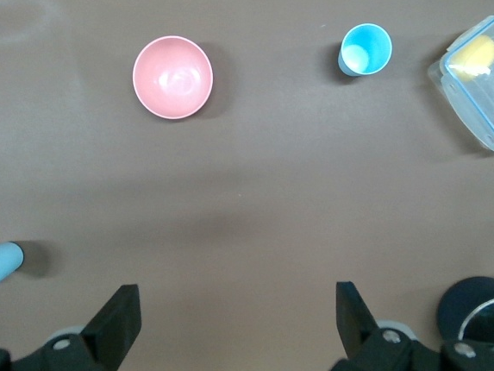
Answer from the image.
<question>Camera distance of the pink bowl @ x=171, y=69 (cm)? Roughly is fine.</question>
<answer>Roughly 59 cm from the viewpoint.</answer>
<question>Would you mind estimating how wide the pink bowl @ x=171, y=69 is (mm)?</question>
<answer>Looks like 132 mm.</answer>
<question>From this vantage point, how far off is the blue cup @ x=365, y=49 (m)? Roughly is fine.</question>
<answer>0.57 m, roughly.</answer>
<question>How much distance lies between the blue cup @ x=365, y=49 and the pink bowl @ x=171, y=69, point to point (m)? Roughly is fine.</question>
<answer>Around 0.34 m.</answer>
